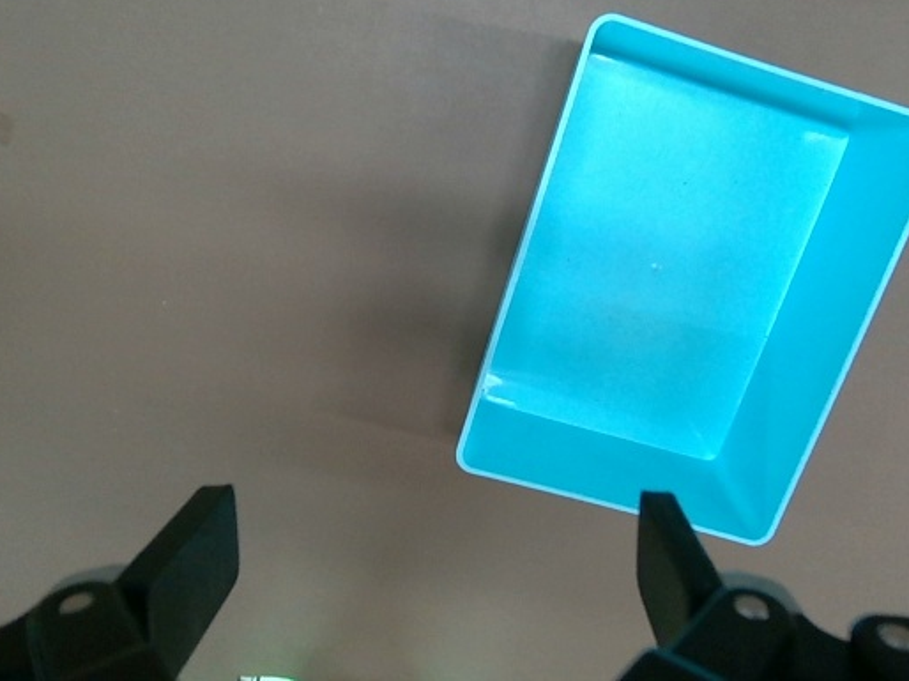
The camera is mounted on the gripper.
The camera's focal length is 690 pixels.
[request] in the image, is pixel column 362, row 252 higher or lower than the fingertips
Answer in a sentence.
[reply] Pixel column 362, row 252 is higher in the image.
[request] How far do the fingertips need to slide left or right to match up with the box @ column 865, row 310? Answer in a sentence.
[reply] Compared with the fingertips, the box @ column 865, row 310 sits off to the side by 10.7 inches right.
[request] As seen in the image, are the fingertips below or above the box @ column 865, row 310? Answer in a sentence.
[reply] In the image, the fingertips are below the box @ column 865, row 310.
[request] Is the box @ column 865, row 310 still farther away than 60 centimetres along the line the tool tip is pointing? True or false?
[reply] false
